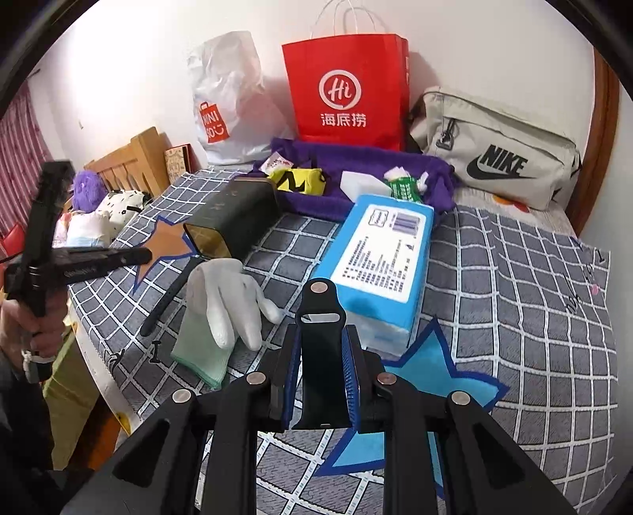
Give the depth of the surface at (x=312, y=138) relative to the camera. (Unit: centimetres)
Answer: Close to 48.3 centimetres.
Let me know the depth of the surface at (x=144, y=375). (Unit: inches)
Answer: It's about 7.9 inches away.
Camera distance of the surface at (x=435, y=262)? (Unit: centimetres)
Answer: 26.7 centimetres, roughly.
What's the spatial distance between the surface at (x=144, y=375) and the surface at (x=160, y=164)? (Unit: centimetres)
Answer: Just about 96.6 centimetres.
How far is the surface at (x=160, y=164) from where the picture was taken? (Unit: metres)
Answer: Close to 0.808 metres.
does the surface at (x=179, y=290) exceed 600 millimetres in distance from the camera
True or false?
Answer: False
